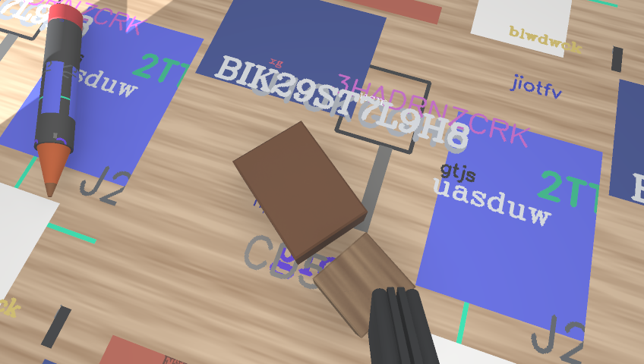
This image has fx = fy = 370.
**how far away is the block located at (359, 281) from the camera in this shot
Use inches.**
about 6.6 in

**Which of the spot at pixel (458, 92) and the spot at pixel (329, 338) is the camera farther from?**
the spot at pixel (458, 92)

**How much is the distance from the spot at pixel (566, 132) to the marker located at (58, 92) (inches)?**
about 11.9 in

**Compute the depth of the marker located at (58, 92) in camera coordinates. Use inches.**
about 8.6 in

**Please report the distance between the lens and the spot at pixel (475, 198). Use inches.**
about 8.4 in

